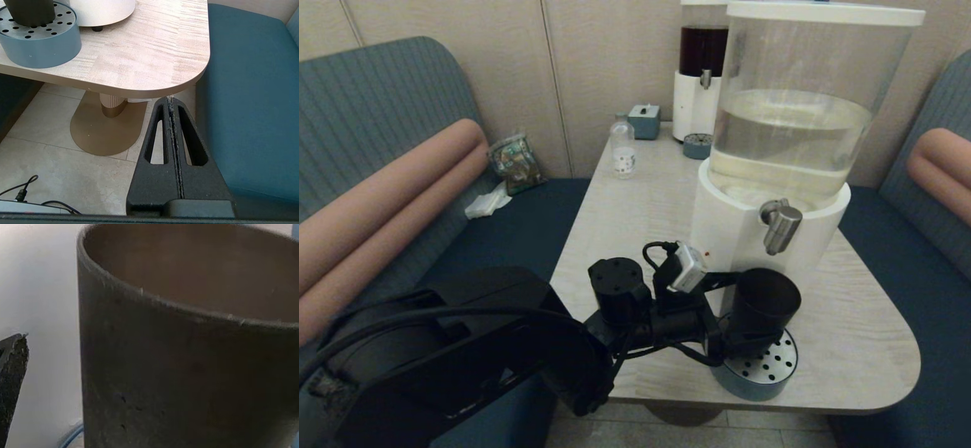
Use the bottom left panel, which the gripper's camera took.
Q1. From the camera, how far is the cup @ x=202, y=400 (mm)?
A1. approx. 89 millimeters

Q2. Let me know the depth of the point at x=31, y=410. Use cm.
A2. approx. 16.2 centimeters

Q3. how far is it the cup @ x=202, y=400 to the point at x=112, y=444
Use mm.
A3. approx. 39 millimeters

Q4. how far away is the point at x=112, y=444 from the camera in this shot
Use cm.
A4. approx. 11.5 centimeters

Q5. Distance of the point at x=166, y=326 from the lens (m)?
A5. approx. 0.081 meters

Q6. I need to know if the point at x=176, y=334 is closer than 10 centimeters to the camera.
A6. yes

